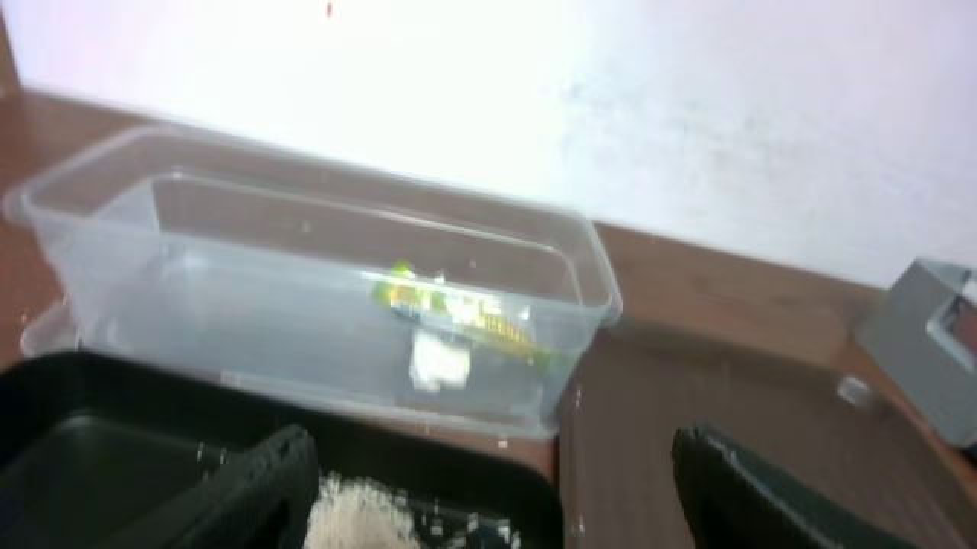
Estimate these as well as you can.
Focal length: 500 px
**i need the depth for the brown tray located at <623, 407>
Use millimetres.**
358

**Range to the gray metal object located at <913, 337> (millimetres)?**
463

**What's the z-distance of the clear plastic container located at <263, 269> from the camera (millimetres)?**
253

